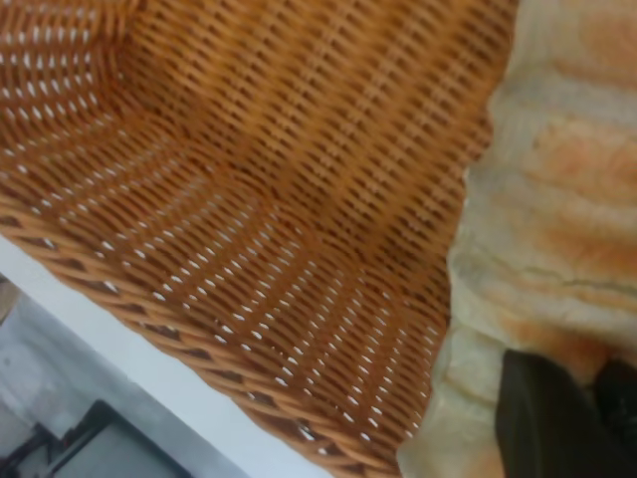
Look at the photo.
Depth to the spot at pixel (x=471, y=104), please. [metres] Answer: The estimated depth of the spot at pixel (x=471, y=104) from the camera is 0.227 m.
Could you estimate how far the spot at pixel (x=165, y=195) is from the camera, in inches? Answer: In this image, the depth of the spot at pixel (x=165, y=195) is roughly 9.3 in.
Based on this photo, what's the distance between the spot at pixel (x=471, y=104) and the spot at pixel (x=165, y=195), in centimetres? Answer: Going straight from the spot at pixel (x=471, y=104) to the spot at pixel (x=165, y=195) covers 12.1 cm.
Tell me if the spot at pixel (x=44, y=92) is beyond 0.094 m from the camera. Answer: yes
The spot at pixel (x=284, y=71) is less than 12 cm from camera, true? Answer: no
